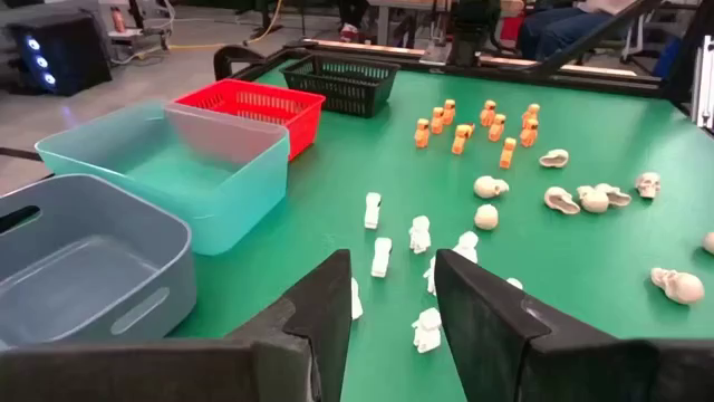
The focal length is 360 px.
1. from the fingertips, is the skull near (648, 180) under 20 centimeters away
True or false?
False.
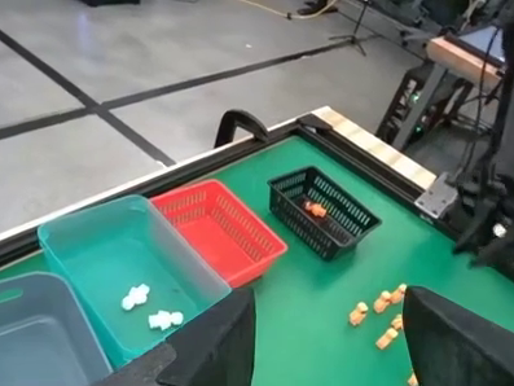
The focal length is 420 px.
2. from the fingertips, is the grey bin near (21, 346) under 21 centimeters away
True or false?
False.
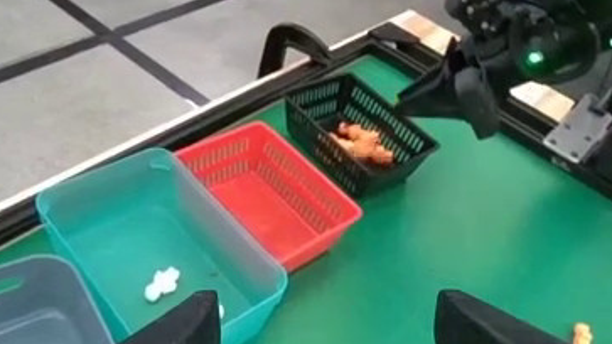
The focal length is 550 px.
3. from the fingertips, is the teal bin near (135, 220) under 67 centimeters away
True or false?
True.
